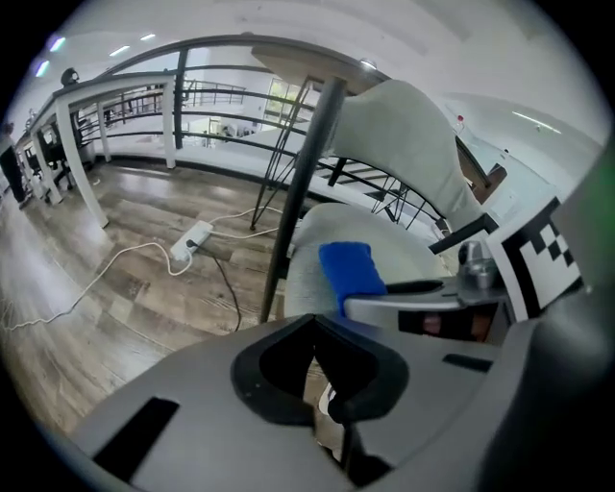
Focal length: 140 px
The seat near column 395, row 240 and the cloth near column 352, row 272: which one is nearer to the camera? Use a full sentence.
The nearer to the camera, of the seat near column 395, row 240 and the cloth near column 352, row 272, is the cloth.
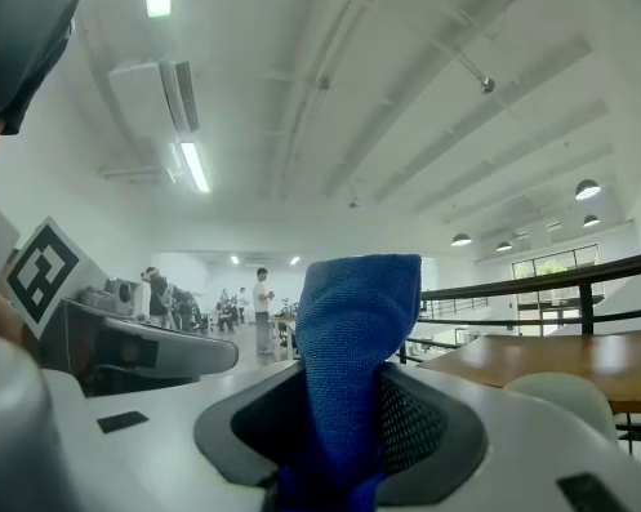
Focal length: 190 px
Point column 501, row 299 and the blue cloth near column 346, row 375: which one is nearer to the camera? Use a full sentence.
The nearer to the camera, of point column 501, row 299 and the blue cloth near column 346, row 375, is the blue cloth near column 346, row 375.
